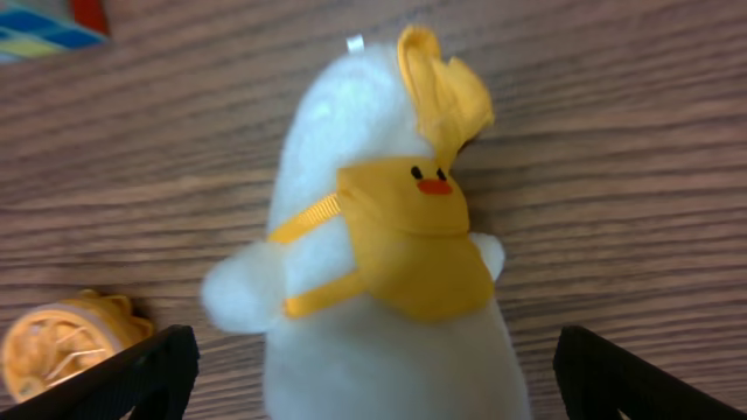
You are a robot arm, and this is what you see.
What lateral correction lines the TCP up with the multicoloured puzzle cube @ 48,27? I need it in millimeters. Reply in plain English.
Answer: The horizontal offset in the image from the tool tip to the multicoloured puzzle cube @ 48,27 is 114 mm left.
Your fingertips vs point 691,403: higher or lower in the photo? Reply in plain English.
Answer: The fingertips are higher in the photo.
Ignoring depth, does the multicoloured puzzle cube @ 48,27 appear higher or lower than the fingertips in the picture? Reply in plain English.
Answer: In the picture, the multicoloured puzzle cube @ 48,27 appears higher than the fingertips.
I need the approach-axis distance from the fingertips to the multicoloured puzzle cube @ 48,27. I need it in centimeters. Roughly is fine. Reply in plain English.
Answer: Looking down the gripper's axis, the fingertips are behind the multicoloured puzzle cube @ 48,27 by 7 cm.
